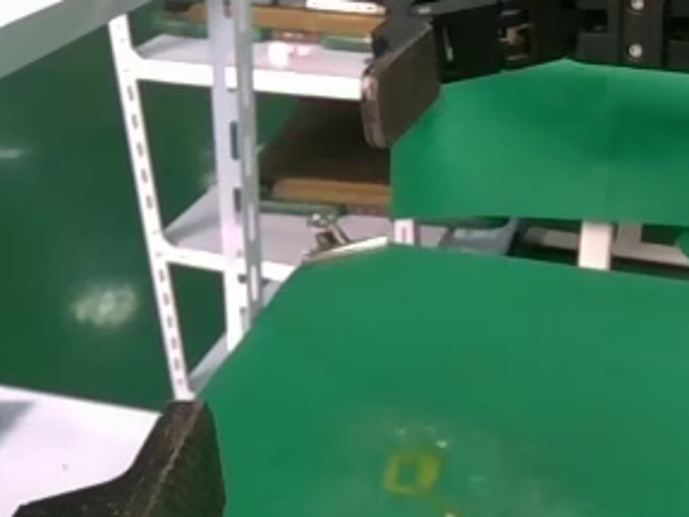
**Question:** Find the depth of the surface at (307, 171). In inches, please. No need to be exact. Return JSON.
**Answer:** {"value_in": 86}

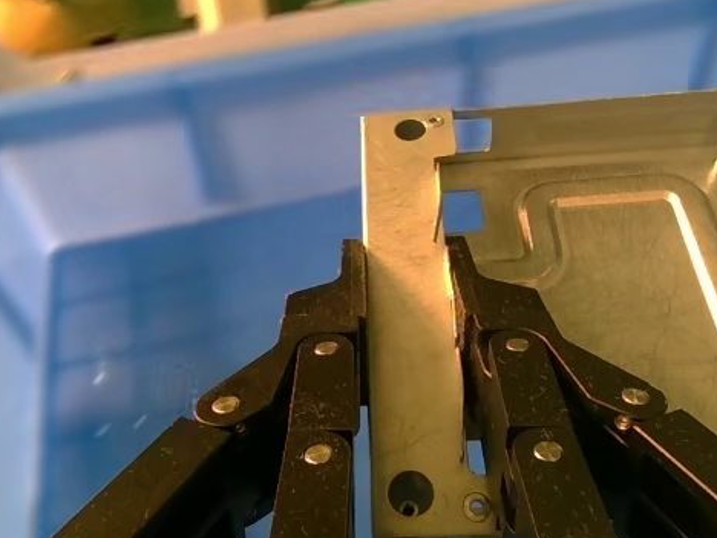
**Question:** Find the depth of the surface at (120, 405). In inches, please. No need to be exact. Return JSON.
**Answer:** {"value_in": 10}

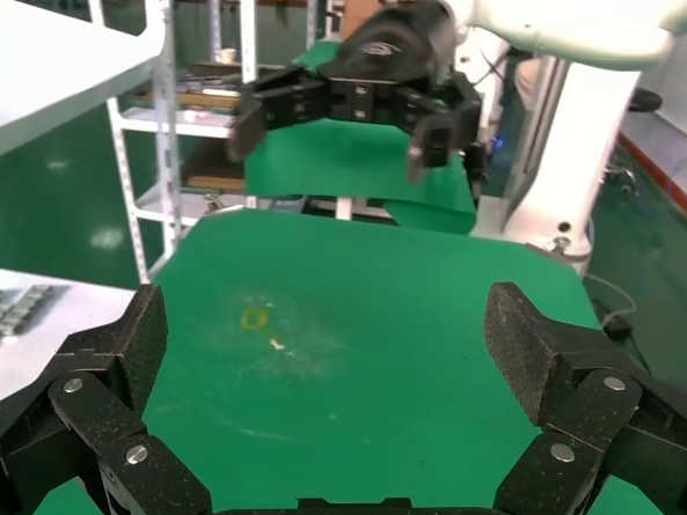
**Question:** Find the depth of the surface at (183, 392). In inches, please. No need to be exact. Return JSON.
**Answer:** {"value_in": 21}

